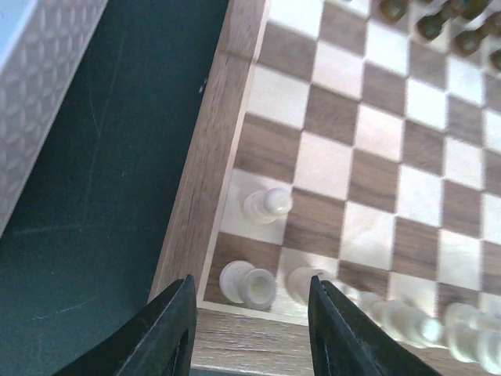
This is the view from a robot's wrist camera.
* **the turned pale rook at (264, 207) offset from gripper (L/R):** Right 4 mm
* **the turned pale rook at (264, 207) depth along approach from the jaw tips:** 34 mm
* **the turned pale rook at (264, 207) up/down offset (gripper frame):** Up 13 mm
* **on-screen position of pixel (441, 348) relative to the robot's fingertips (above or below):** Below
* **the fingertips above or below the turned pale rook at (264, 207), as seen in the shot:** Below
